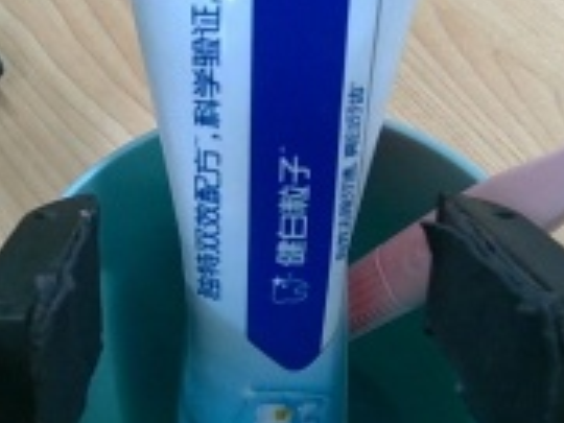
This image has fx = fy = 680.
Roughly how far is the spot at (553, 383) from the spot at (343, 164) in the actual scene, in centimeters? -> 3.1
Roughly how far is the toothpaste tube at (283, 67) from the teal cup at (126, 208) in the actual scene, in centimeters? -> 5.6
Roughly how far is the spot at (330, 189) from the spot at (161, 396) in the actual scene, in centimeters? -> 9.7
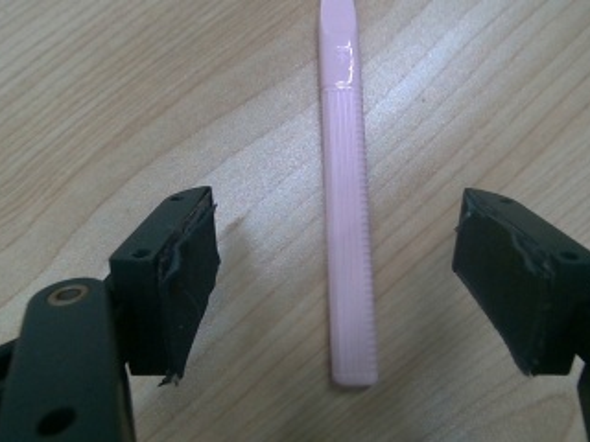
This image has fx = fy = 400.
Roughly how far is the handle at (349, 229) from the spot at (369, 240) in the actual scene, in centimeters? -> 0.7
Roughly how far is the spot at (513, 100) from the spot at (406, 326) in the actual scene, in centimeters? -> 7.8
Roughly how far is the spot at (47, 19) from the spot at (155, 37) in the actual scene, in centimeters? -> 3.6
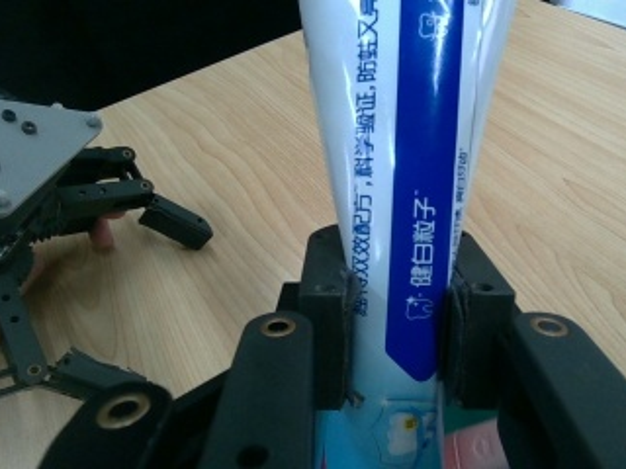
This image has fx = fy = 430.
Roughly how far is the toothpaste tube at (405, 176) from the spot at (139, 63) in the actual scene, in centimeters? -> 99.8
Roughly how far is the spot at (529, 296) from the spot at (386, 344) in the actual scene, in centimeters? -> 17.3
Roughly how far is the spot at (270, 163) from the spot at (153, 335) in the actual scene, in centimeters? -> 14.6
